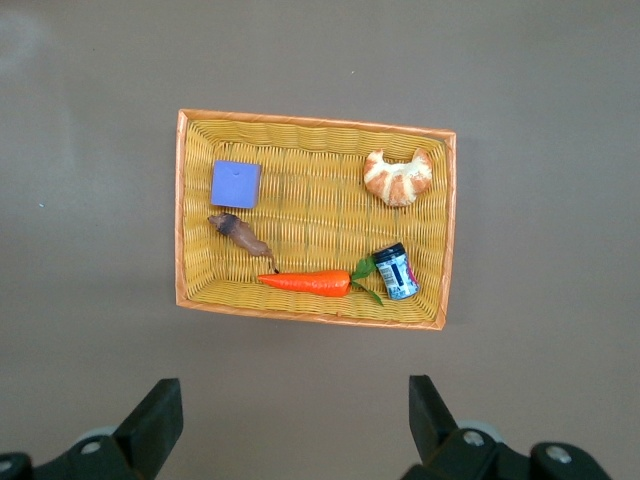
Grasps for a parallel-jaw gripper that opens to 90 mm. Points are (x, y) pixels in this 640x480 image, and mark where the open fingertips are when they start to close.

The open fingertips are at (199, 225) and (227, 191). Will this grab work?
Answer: No

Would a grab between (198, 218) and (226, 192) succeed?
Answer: No

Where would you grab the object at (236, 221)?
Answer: [[217, 241], [251, 214]]

